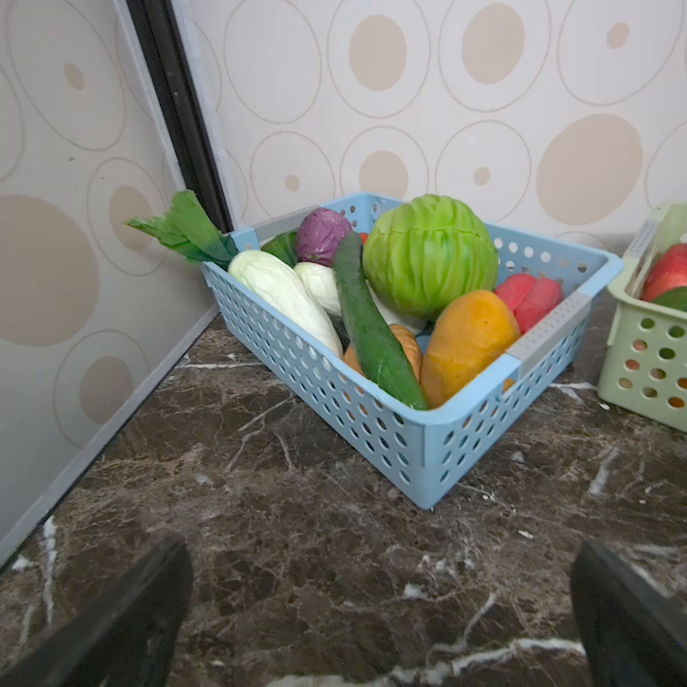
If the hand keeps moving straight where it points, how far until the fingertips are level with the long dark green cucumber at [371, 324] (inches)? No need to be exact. 6 in
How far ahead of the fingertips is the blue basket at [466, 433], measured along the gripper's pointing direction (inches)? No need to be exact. 4 in
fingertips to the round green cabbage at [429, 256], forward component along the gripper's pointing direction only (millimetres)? 185 mm
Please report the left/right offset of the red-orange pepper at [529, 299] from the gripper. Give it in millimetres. right 111 mm
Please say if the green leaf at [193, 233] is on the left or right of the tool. left
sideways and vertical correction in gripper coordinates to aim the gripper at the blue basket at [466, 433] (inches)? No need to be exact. right 2 in / down 2 in
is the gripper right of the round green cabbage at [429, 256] nope
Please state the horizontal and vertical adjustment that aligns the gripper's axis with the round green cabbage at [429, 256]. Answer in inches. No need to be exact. right 1 in / up 1 in
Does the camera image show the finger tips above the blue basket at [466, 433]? nope
